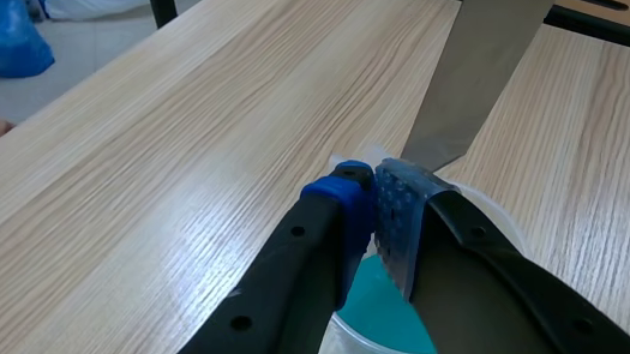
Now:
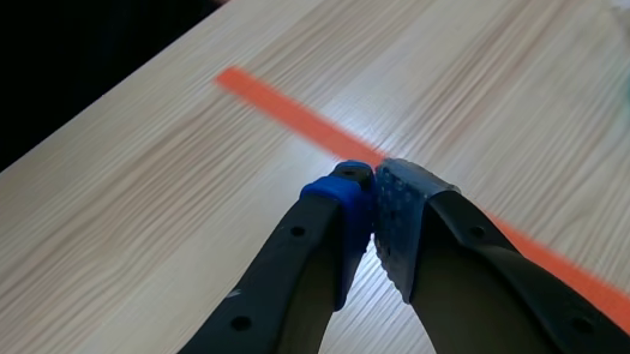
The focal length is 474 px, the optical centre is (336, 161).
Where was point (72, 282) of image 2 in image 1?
out of view
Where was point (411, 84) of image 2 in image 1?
[96, 339]
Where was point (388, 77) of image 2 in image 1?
[70, 329]
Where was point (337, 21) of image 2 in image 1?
[26, 242]
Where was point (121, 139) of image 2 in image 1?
out of view
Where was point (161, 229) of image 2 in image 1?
out of view
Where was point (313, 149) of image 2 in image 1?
out of view
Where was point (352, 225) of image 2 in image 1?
on the gripper
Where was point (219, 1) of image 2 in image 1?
out of view
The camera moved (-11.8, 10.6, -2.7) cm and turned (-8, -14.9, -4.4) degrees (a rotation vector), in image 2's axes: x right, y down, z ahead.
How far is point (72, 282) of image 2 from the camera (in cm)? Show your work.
In image 1: out of view, so can't triangulate
Depth ≈ 27.5 cm
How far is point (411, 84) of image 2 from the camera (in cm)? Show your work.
In image 1: (96, 339)
Lens distortion: small
With the camera's turn undone = (96, 339) rotated by (8, 14.9, 4.4) degrees = (233, 242)
Shift in x = 233 - 411 = -178 px
Pixels from centre = 233 - 336 = -103 px
Depth = (focal length × move right - pixels from centre × move ahead) / shift = (474 × (-11.8) - (-103) × (-2.7)) / (-178) = (-5593.2 - 278.1) / (-178) = -5871.3 / (-178) = 33.0 cm
